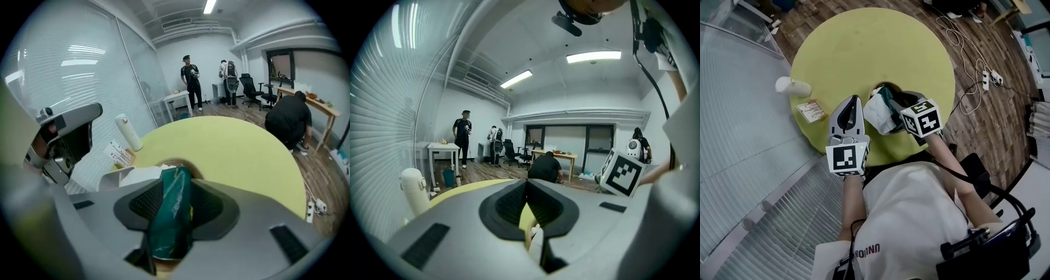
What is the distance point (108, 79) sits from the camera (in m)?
0.487

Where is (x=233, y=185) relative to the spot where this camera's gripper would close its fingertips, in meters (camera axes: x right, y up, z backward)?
(0.159, -0.068, -0.063)

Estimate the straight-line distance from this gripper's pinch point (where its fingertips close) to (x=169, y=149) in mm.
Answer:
259

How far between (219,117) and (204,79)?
9.787ft

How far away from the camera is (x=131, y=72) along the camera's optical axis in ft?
2.590

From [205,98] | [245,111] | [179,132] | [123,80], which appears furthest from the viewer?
[205,98]

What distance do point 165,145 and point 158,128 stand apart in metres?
0.237

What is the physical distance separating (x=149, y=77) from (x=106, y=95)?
1.069 meters

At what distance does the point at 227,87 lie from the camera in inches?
70.74

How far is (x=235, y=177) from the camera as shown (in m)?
0.184

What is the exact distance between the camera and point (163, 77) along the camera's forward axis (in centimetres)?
231.2

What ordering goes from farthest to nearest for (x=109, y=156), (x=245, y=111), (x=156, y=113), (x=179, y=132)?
(x=245, y=111), (x=156, y=113), (x=179, y=132), (x=109, y=156)

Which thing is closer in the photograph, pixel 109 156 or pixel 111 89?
pixel 109 156

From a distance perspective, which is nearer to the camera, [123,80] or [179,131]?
[179,131]

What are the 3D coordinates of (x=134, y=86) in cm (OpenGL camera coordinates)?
(-48.9, 63.1, -84.7)

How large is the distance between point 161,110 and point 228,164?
163.0cm

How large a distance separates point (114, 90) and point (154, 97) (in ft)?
2.852

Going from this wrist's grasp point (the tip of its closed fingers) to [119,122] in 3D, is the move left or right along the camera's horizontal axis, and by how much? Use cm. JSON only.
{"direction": "left", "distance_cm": 24.7}

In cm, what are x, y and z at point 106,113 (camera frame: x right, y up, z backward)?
(-50.8, 19.0, -49.1)

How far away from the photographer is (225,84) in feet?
6.549

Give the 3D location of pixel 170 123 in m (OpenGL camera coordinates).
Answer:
(-0.035, 0.113, -0.604)

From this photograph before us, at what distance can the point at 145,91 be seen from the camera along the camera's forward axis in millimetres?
1058

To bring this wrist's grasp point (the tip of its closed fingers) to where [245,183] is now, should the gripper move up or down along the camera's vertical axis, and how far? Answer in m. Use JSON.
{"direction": "down", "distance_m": 0.064}

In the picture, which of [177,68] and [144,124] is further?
[177,68]

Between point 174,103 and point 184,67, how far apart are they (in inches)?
56.01

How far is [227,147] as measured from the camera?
274mm

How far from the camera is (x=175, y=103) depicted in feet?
10.361
